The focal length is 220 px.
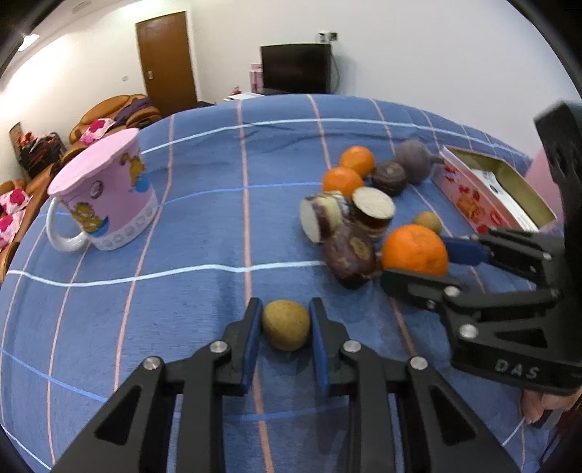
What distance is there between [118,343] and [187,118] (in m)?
0.256

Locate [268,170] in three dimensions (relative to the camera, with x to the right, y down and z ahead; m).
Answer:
(-0.016, -0.080, 0.217)

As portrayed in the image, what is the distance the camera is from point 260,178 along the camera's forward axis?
0.211 m

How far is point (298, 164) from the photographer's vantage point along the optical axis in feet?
0.729

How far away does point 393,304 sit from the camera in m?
0.127

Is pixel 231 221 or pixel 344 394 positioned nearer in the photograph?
pixel 344 394

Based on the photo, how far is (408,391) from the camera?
0.184 ft

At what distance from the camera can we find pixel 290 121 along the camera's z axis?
0.228 m

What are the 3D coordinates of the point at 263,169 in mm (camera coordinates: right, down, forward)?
(-21, -81, 218)

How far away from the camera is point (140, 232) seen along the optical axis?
17.5 cm

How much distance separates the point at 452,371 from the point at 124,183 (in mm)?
269

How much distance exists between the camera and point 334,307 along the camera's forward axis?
5.02 inches

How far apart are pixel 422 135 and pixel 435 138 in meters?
0.029

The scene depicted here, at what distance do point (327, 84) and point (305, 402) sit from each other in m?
1.614

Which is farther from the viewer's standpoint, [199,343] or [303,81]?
[303,81]

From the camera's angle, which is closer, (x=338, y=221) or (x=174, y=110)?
(x=338, y=221)

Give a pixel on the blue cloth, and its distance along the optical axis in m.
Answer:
[204,226], 0.172 m

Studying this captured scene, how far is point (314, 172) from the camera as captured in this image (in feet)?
0.715
